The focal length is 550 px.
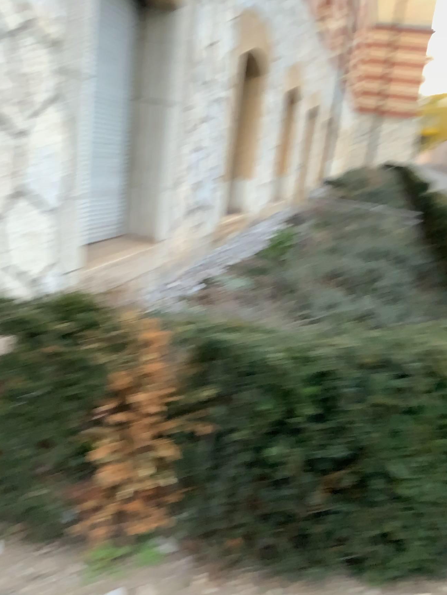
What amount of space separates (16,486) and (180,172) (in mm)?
3348

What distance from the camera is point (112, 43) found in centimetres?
334

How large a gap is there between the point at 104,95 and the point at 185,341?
84.3 inches

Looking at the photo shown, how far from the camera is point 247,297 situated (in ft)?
12.8

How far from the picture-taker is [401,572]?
1.85 metres

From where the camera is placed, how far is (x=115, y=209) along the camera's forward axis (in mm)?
4196

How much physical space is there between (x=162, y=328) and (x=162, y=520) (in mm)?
650

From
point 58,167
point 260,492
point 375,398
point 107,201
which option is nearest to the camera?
point 375,398

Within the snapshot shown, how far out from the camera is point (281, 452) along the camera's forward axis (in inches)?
64.5

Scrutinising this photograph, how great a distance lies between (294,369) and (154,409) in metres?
0.49

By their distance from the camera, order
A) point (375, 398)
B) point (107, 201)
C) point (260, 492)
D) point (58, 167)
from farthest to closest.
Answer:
point (107, 201)
point (58, 167)
point (260, 492)
point (375, 398)

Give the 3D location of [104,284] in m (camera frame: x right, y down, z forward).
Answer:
(-0.75, -0.08, 3.49)

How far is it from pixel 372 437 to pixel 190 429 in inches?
23.0

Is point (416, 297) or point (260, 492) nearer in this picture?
point (260, 492)

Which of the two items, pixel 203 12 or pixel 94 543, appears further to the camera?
pixel 203 12

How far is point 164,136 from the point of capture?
4.47 metres

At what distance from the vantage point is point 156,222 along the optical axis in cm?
463

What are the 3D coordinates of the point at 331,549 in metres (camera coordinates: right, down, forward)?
(0.35, 0.83, 1.79)

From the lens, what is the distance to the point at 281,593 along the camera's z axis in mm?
1749

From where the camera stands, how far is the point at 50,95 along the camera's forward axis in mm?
2650

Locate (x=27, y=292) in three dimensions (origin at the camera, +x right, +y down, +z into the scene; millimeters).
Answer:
(-972, -25, 2726)

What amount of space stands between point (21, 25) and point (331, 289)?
271 cm
